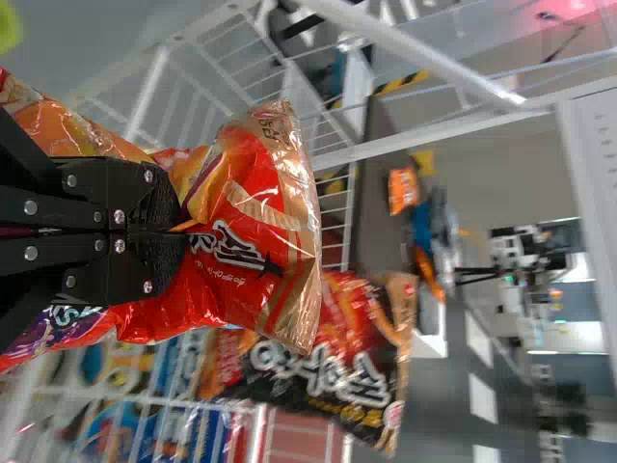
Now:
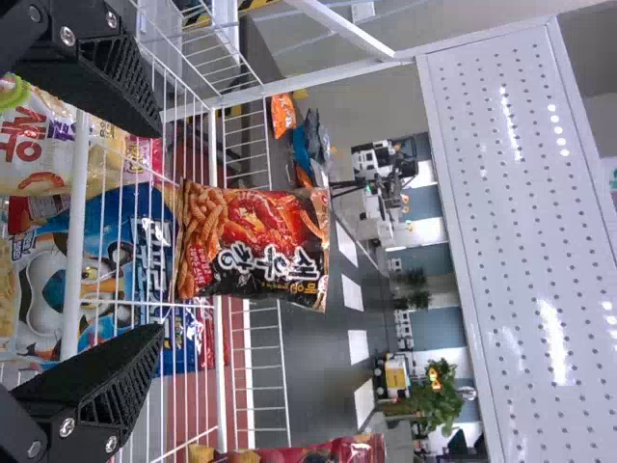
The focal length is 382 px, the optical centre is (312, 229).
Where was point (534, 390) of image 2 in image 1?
out of view
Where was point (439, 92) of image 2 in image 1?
[593, 147]
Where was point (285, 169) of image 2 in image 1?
[400, 248]
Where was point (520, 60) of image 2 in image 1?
out of view
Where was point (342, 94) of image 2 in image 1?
[475, 171]
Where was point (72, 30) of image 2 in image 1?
on the gripper
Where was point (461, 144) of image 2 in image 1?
out of view
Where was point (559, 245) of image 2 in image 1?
out of view
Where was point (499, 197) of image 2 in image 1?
out of view
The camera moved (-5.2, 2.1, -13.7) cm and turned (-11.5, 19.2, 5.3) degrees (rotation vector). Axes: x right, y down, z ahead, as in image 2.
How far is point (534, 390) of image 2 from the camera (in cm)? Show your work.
Match in image 1: out of view, so can't triangulate
Depth by eye ~ 44.2 cm
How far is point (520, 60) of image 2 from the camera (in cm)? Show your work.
Match in image 1: out of view, so can't triangulate
Depth by eye ~ 51.9 cm
